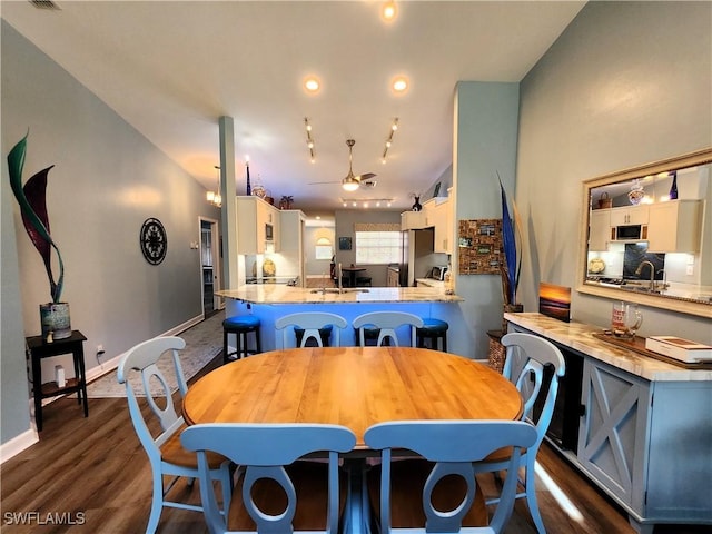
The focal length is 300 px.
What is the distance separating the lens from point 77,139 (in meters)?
3.13

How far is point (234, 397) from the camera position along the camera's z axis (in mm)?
1347

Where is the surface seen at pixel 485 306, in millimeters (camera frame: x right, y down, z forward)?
(1525, 465, 3477)

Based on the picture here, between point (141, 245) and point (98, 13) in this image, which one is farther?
point (141, 245)

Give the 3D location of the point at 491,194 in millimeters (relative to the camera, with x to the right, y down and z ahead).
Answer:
(1568, -845, 3428)

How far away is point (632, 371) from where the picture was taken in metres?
1.49

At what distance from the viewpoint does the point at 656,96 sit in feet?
6.19

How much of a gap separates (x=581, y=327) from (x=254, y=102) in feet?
12.8

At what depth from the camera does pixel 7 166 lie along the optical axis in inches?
83.1

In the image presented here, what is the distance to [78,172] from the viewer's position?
10.3ft

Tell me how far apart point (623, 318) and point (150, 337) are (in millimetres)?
5411

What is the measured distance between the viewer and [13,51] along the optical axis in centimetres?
247

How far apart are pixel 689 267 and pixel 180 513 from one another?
322 cm

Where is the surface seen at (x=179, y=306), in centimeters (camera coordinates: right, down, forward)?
(-319, 71, 535)

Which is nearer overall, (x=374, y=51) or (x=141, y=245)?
(x=374, y=51)

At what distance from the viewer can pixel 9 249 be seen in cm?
207

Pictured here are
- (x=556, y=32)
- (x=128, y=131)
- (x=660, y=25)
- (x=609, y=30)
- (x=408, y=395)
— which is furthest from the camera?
(x=128, y=131)

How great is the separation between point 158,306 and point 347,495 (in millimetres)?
4630

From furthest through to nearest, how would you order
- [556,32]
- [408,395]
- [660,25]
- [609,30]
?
[556,32] → [609,30] → [660,25] → [408,395]

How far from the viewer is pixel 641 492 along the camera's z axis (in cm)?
147

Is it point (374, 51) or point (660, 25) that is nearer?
point (660, 25)

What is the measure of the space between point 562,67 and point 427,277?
396 cm

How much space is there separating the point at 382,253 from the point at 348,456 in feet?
29.7
